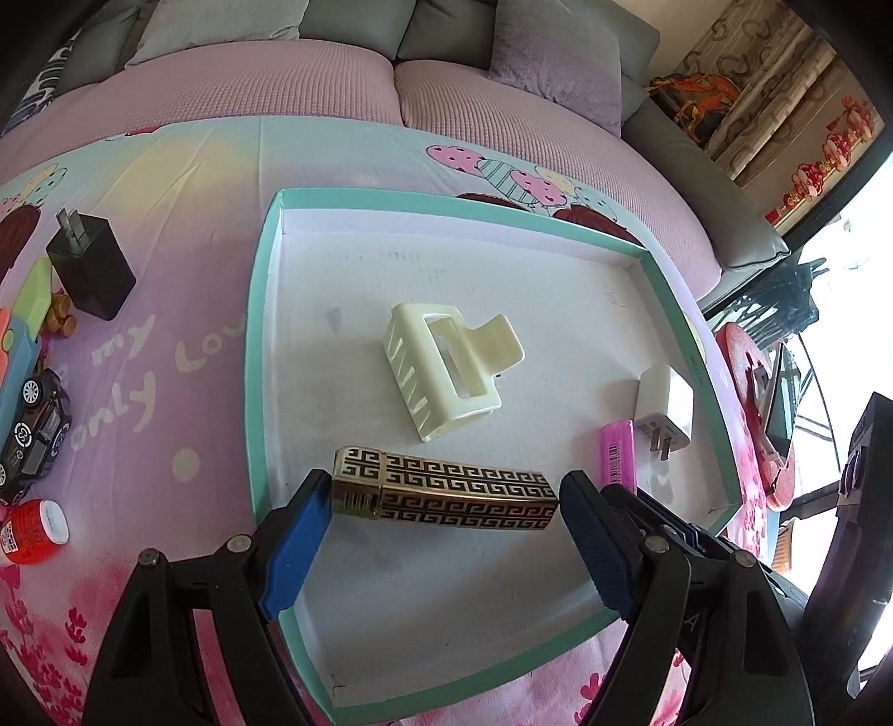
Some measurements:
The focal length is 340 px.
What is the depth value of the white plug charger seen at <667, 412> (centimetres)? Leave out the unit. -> 17.2
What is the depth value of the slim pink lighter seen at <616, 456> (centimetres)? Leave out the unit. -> 16.6
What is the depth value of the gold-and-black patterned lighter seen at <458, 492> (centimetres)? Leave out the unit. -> 10.7
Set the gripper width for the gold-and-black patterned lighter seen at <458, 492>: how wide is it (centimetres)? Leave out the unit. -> 2.2
